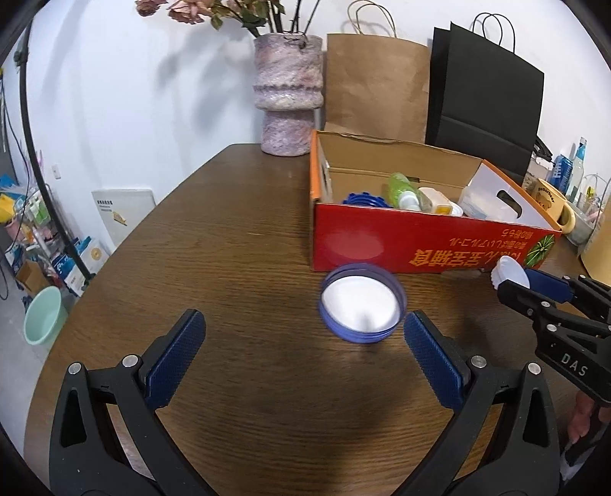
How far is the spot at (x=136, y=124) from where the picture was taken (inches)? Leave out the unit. 19.8
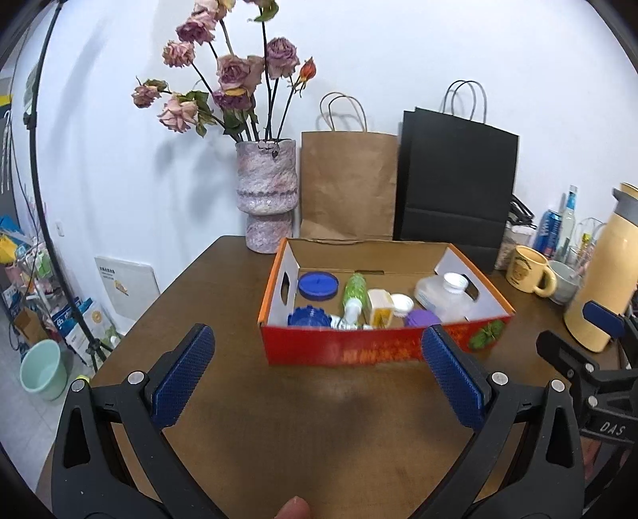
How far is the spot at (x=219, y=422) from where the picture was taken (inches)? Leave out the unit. 7.5
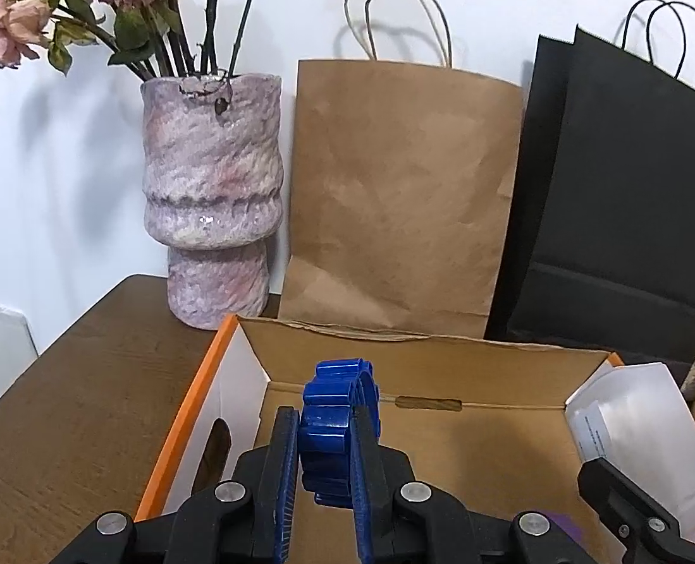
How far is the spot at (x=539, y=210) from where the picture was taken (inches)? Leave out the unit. 10.9
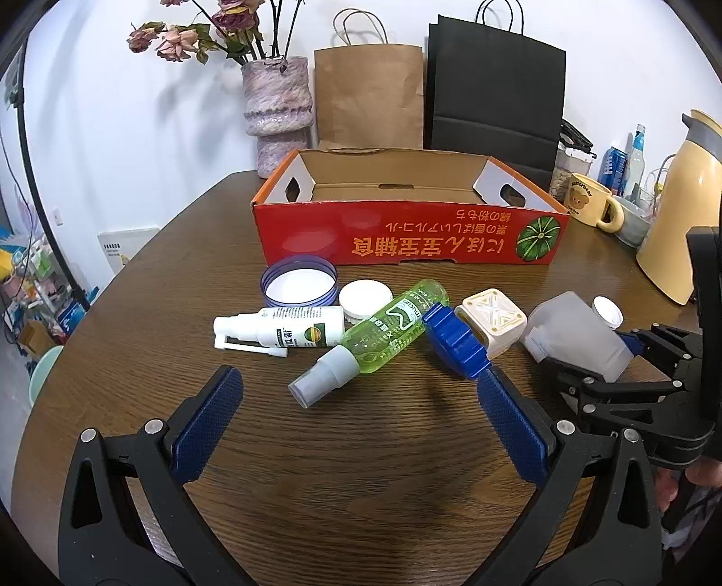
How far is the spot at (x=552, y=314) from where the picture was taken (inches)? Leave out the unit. 6.5
